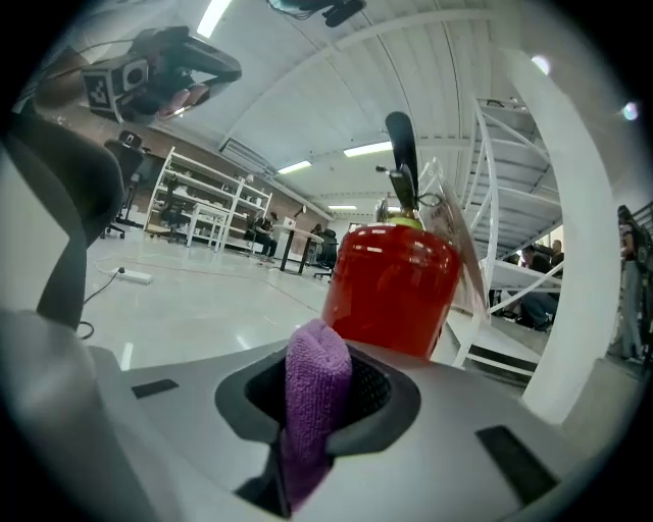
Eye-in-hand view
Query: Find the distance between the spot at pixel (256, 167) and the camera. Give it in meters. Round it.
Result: 3.96 meters
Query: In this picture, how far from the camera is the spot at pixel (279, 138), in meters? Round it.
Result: 2.93 meters
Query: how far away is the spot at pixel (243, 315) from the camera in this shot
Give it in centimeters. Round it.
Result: 67 centimeters
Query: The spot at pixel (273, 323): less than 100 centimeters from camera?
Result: Yep
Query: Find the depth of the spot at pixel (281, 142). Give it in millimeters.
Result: 3065 millimeters
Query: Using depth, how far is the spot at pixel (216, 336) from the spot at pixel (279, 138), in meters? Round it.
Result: 4.08 meters
